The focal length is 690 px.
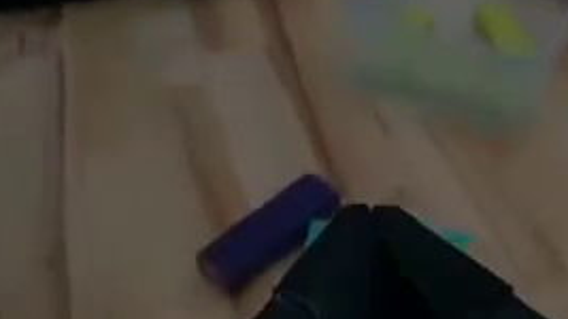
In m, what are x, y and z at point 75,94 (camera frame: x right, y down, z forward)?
(-0.133, -0.042, 0.443)

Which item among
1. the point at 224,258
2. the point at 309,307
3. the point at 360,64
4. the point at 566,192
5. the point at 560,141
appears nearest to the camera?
the point at 309,307

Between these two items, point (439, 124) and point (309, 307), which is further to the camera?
point (439, 124)

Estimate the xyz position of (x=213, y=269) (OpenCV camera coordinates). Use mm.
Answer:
(-32, 50, 319)

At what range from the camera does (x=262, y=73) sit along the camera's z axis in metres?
0.454

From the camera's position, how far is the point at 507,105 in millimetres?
406

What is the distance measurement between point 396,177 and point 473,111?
7.7cm

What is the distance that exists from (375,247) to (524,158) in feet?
1.054

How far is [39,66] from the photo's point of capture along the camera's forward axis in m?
0.470

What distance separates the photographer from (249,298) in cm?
32.1

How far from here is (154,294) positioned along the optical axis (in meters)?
0.325

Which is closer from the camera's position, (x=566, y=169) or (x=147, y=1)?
(x=566, y=169)

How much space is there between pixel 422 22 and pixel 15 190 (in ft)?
0.958

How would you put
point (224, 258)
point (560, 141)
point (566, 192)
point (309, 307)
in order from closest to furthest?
point (309, 307)
point (224, 258)
point (566, 192)
point (560, 141)

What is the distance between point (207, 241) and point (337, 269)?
0.271m

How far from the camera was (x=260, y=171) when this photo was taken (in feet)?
1.261

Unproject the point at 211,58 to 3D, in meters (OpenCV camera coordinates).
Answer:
(-0.049, -0.069, 0.469)

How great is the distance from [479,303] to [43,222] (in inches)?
12.75

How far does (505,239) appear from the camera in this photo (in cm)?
34.2

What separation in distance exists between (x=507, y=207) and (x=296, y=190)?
0.111m

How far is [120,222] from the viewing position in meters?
0.359

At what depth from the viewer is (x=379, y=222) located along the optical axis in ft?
0.322

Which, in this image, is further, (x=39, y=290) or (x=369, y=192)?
(x=369, y=192)
